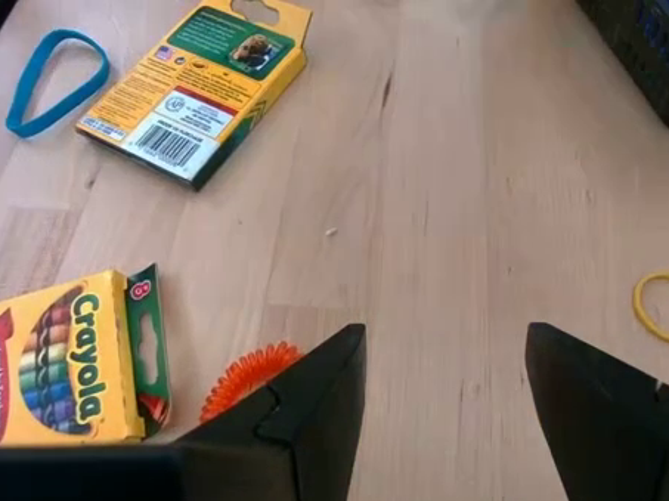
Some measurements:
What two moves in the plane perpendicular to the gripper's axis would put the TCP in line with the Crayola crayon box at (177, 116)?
12.3 centimeters left, 4.1 centimeters up
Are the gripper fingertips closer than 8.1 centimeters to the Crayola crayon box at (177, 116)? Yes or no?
No
